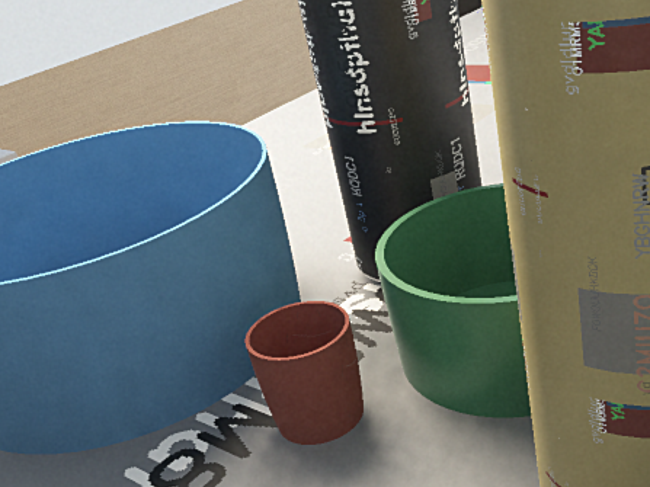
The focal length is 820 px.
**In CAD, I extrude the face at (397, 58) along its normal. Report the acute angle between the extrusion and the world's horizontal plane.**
0 degrees

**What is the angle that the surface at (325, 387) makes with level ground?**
88 degrees

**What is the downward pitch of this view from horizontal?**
25 degrees

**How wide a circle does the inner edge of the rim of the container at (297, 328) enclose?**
28 mm

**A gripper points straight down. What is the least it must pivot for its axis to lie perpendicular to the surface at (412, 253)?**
88 degrees

